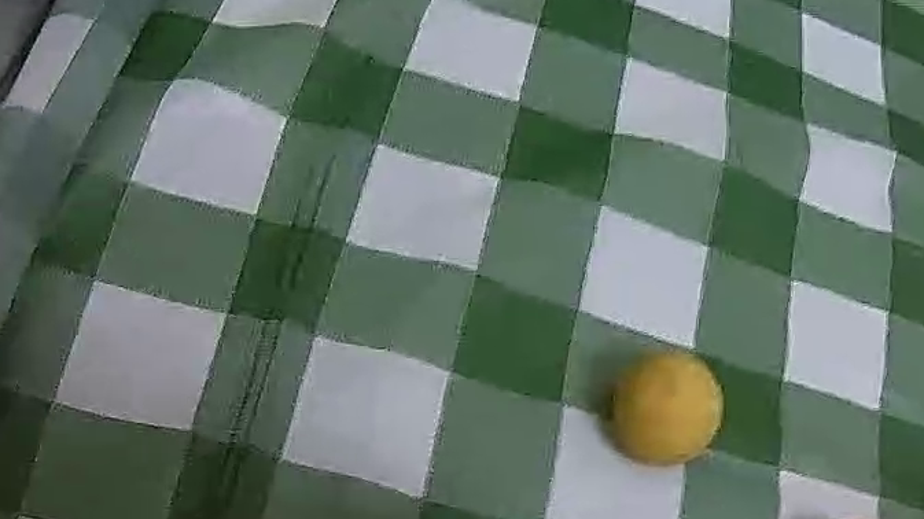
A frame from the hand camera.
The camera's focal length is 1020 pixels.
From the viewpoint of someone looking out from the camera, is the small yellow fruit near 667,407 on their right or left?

right

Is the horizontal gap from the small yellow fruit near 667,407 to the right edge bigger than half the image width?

no

